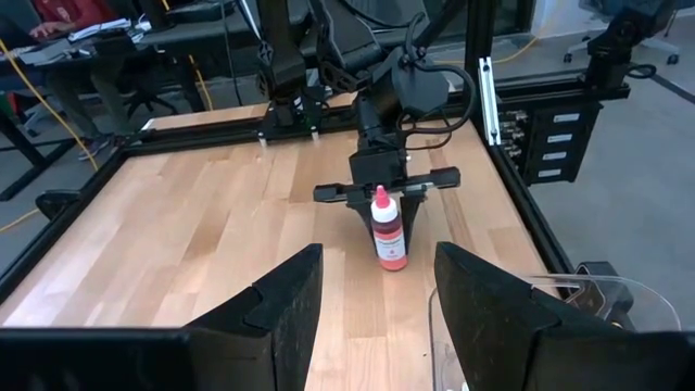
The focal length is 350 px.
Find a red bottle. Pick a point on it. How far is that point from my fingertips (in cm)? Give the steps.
Where the fingertips would meet: pixel (383, 260), depth ~ 11.0 cm
Red bottle: pixel (387, 224), depth ~ 39.1 cm
Forward = object depth - fingertip depth = 39.1 - 11.0 = 28.1 cm
Right of the fingertips ~ 3.0 cm
Down from the fingertips ~ 0.9 cm
Total distance = sqrt(forward**2 + right**2 + down**2) = sqrt(28.1**2 + 3.0**2 + 0.9**2) = 28.3 cm
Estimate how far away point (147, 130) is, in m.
0.810
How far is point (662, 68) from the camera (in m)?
2.381
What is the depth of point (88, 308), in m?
0.450
